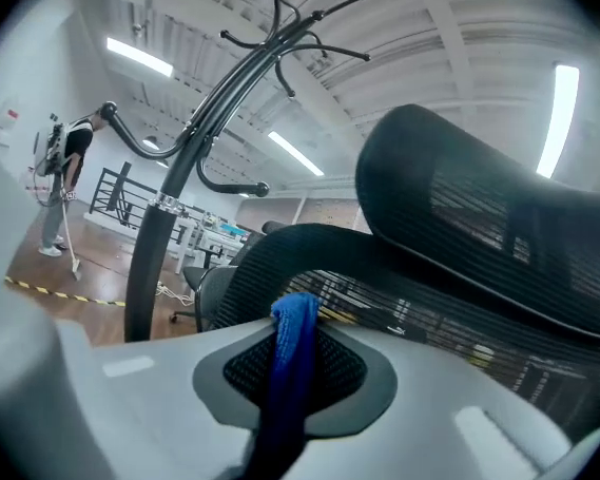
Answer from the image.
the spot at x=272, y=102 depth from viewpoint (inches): 82.3
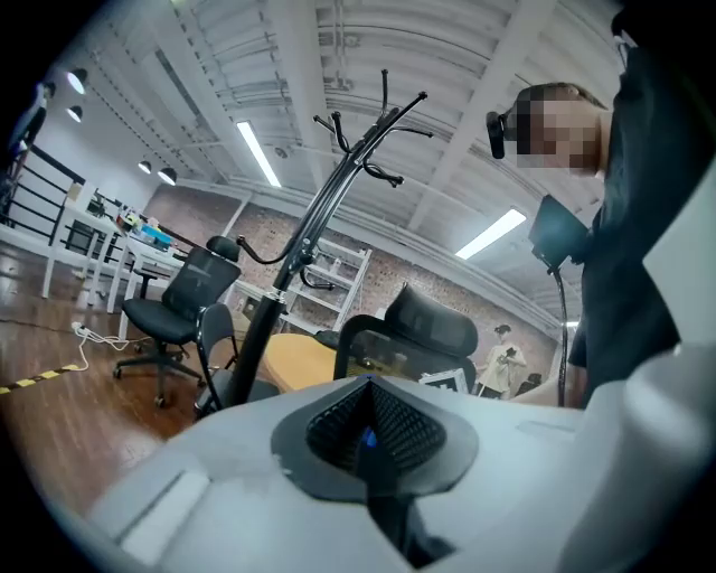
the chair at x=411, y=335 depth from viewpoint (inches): 18.7
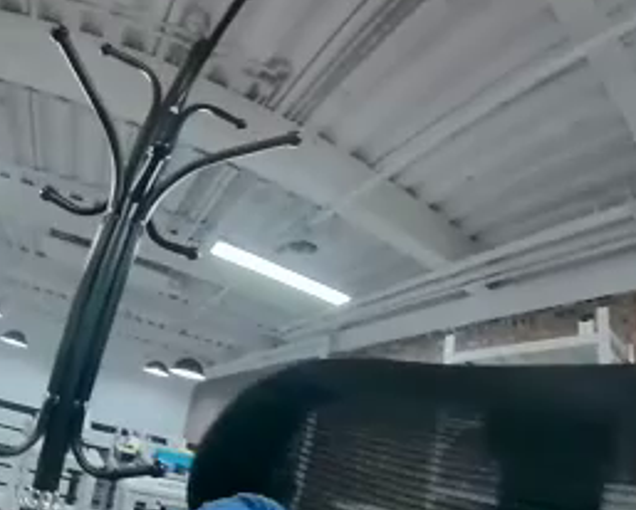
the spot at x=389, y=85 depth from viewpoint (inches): 82.7
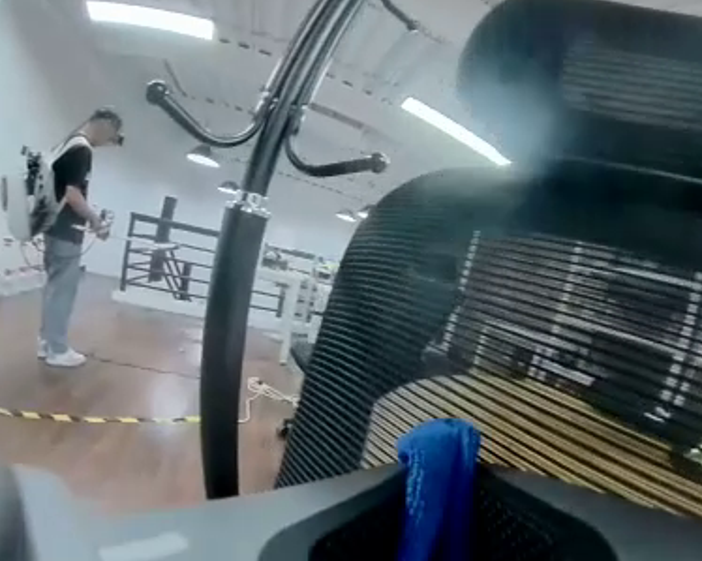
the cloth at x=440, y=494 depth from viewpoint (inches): 2.9
